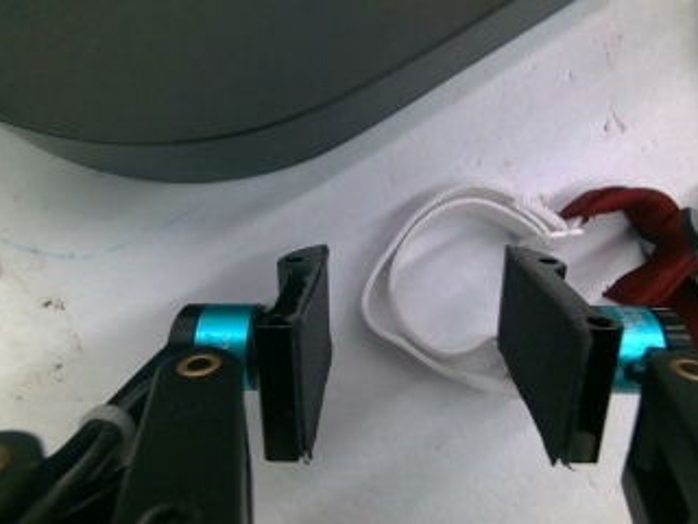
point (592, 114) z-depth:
126 mm
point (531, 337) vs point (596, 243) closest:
point (531, 337)
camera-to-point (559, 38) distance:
128 mm
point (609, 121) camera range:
126 mm
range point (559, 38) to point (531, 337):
92 mm
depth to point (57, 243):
111 mm
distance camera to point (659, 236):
114 mm
